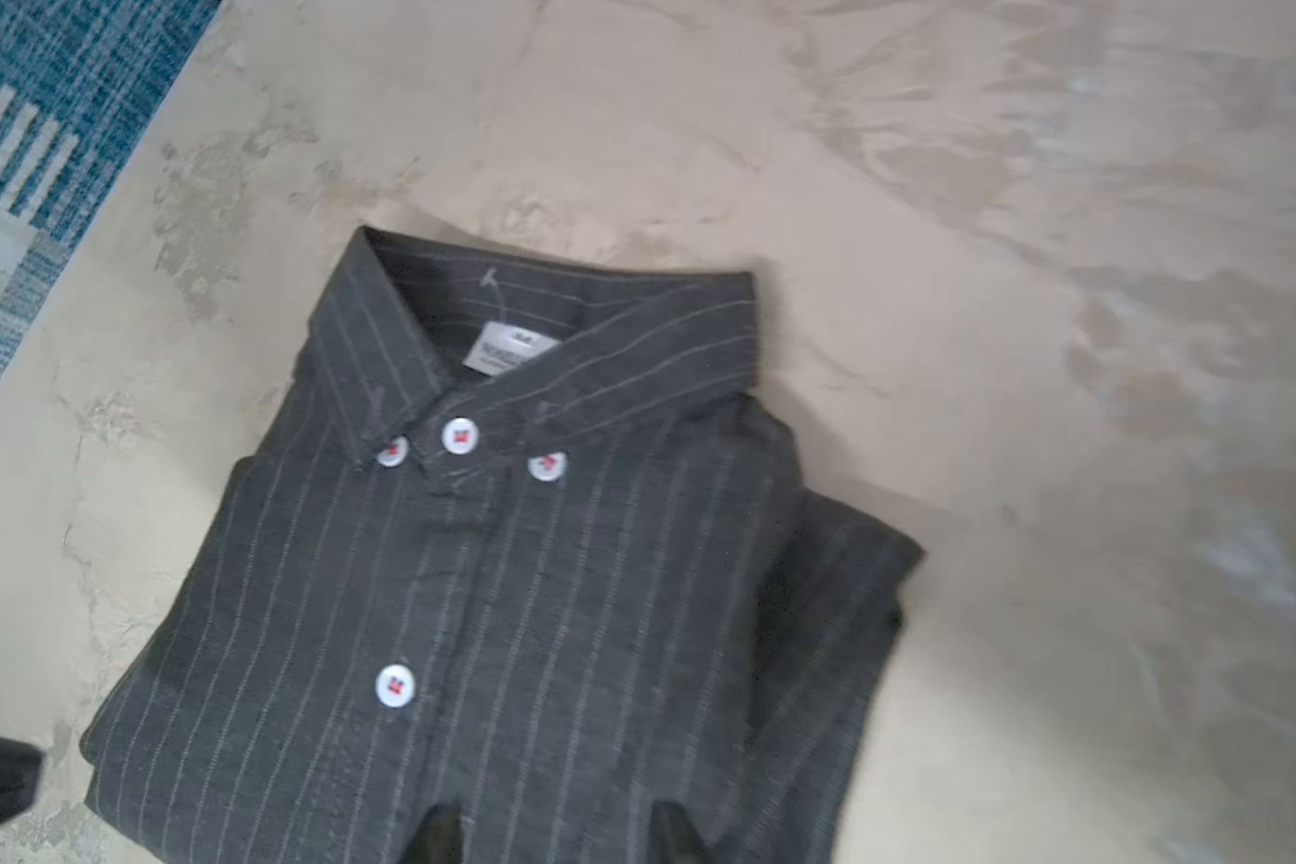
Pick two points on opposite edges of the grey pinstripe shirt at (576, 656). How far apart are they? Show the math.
True span ≈ 22.7 cm
Endpoints: (233, 472), (840, 799)
Span in pixels = √((840 − 233)² + (799 − 472)²) = 689 px
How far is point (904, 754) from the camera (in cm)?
17.7
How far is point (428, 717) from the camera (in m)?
0.184
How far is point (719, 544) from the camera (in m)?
0.174
